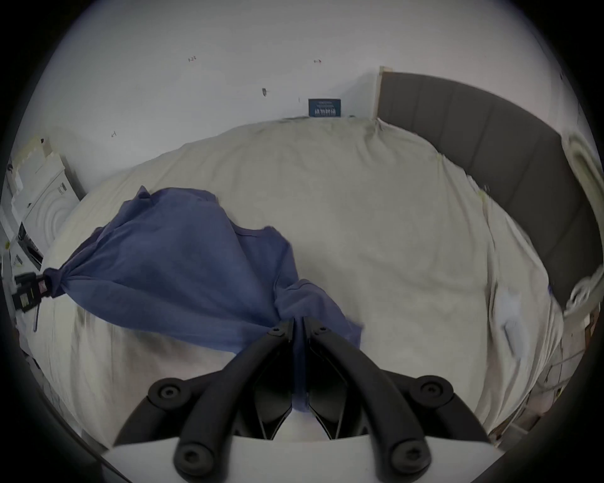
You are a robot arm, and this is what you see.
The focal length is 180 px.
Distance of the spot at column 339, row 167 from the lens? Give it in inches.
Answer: 15.0 in
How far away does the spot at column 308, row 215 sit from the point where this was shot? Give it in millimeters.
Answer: 283 mm
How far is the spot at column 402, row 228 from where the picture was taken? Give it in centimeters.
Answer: 25.6 cm
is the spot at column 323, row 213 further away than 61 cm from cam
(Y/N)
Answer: N
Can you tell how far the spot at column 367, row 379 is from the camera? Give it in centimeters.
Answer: 4.8 cm
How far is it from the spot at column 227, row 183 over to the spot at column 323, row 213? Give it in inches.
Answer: 9.2 in
